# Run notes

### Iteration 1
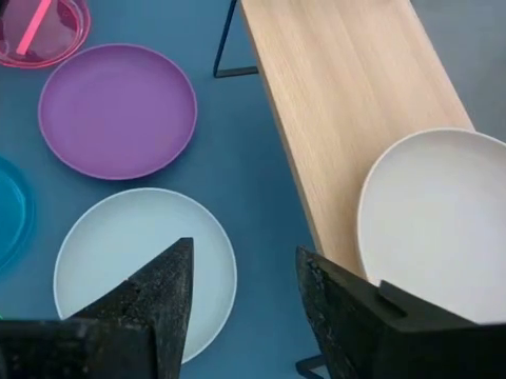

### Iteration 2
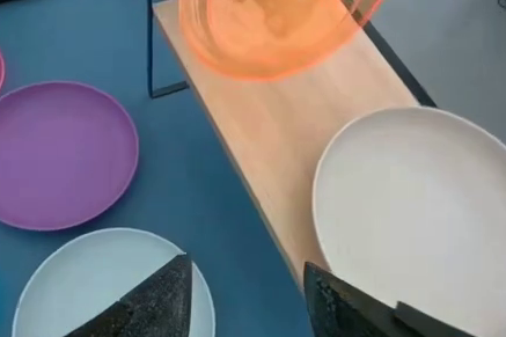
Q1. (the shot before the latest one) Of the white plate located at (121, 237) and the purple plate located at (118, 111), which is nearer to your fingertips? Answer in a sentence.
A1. Pretty sure it's the white plate.

